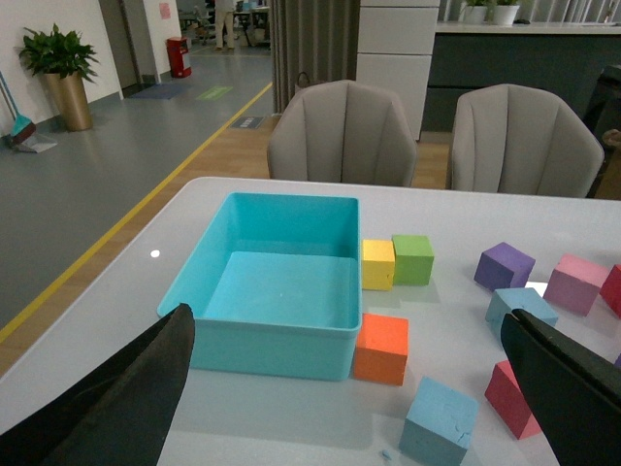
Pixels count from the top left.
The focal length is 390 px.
Identify whichever of the surface at 332,403 and the surface at 346,158 lies farther from the camera.

surface at 346,158

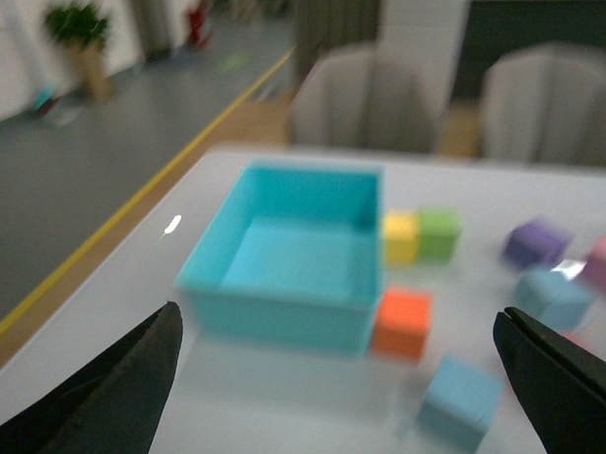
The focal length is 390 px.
Identify whichever of the surface at 511,318 and the surface at 186,210 lies farther from the camera.

surface at 186,210

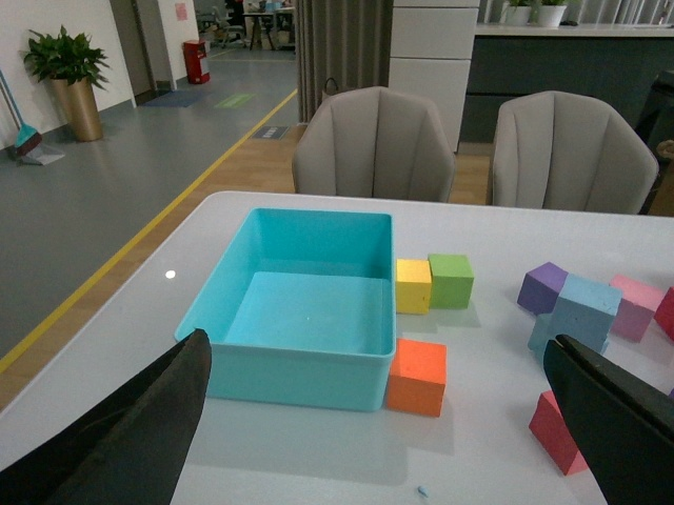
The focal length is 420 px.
Identify whichever of the surface at 261,317 and the surface at 393,315 lies farther from the camera.

surface at 261,317

